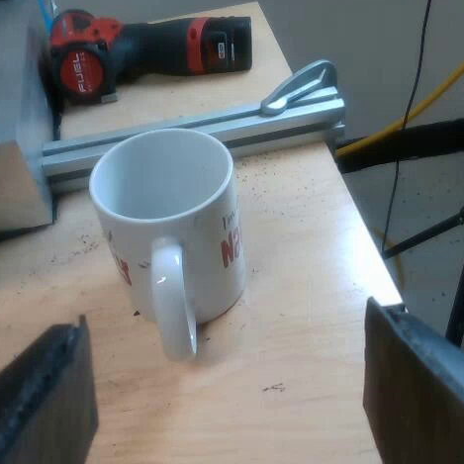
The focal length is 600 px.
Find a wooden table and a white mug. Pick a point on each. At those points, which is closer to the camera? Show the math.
Wooden table: at (310, 316), depth: about 37.2 cm
White mug: at (171, 227), depth: about 31.1 cm
Compare the depths: 31.1 < 37.2
Closer: white mug
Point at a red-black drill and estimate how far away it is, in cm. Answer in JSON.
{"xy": [141, 48], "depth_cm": 56.5}
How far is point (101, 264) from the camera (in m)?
0.42
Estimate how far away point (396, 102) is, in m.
1.40
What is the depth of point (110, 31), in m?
0.55
